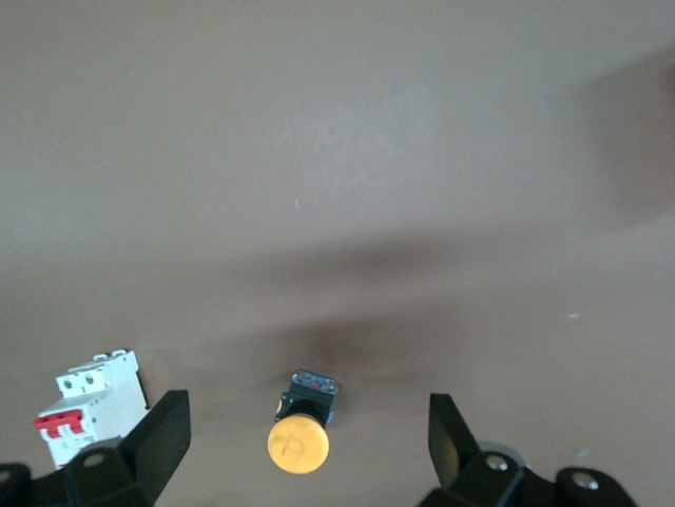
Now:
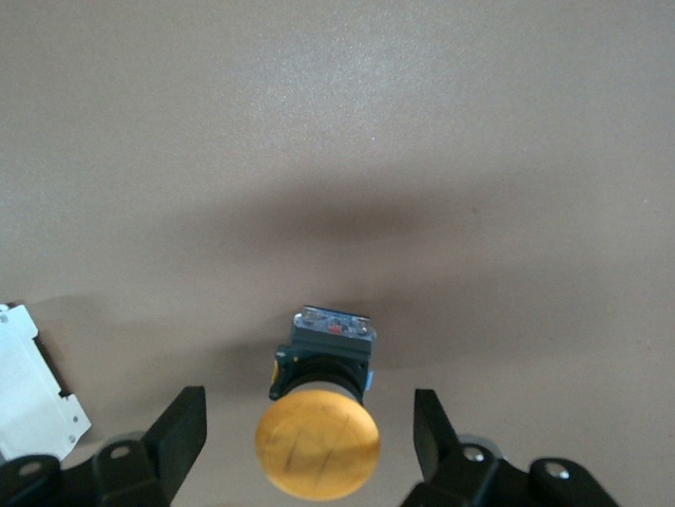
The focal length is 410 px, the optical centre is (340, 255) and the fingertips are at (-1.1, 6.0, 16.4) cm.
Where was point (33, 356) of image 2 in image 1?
[135, 384]
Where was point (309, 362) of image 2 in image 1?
[298, 403]
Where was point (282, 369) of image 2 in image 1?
[283, 405]
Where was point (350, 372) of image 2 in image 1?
[319, 411]
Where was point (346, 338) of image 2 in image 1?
[320, 392]
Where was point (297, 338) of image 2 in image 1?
[293, 389]
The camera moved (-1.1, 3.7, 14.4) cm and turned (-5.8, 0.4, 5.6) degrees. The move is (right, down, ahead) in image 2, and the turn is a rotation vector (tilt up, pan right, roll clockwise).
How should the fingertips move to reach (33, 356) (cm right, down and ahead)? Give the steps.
Same point in image 1: (135, 384)
Lens distortion: small
Corrected for the turn = (135, 384) rotated by (5.8, -0.4, -5.6) degrees = (149, 359)
Shift in x = 149 − 33 = 116 px
Pixels from centre = 149 − 340 = -191 px
Depth = (focal length × move right − pixels from centre × move ahead) / shift = (410 × (-1.1) − (-191) × 14.4) / 116 = (-451 − (-2750.4)) / 116 = 2299.4 / 116 = 19.8 cm
Right of the camera ≈ -15.0 cm
Down from the camera ≈ 5.0 cm
From the fingertips = (right, down, depth) − fingertips = (-15.0, 5.0, 19.8) − (-1.1, 6.0, 16.4) = (-13.9, -1.0, 3.4) cm
Would the fingertips close on that exact spot? no
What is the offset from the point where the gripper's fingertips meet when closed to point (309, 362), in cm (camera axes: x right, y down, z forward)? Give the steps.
Same point in image 1: (298, 403)
Lens distortion: small
Corrected for the turn = (298, 403) rotated by (5.8, -0.4, -5.6) degrees = (309, 361)
Shift in y = 361 − 362 = -1 px, too small to triangulate
Depth ≈ 15.9 cm
Right of the camera = (x − centre x) × depth / focal length = (309 − 340) × 15.9 / 410 = -1.2 cm
Down from the camera = (y − centre y) × depth / focal length = (362 − 255) × 15.9 / 410 = 4.1 cm
From the fingertips = (right, down, depth) − fingertips = (-1.2, 4.1, 15.9) − (-1.1, 6.0, 16.4) = (-0.1, -1.9, -0.5) cm
Would the fingertips close on that exact spot? no
